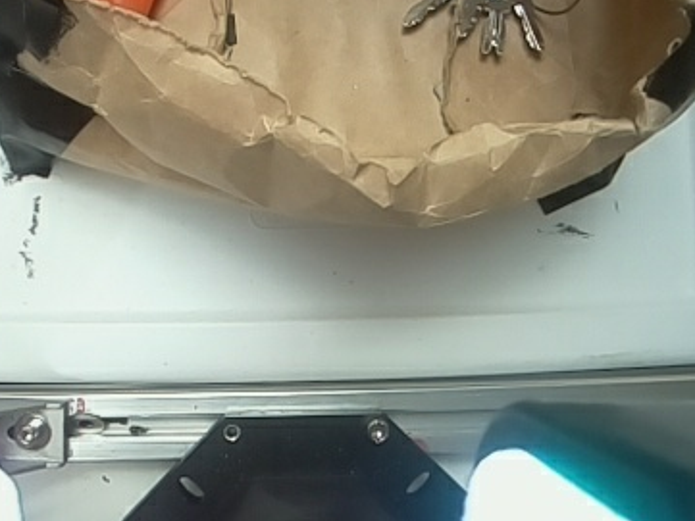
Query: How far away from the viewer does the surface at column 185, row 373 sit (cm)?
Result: 27.2 cm
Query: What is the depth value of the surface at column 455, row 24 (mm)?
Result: 296 mm
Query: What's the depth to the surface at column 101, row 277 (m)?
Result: 0.267 m
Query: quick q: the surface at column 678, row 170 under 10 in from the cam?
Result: No
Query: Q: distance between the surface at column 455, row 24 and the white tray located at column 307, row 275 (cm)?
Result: 13.3 cm
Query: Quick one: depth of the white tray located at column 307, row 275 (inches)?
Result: 11.2 in
